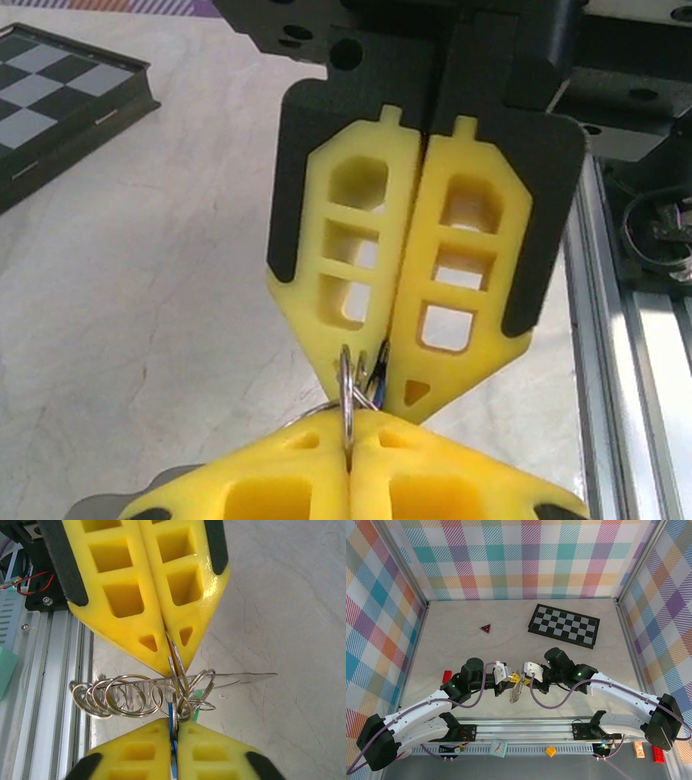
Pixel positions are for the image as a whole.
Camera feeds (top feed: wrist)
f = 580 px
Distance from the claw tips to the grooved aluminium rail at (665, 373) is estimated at 28.7 centimetres.
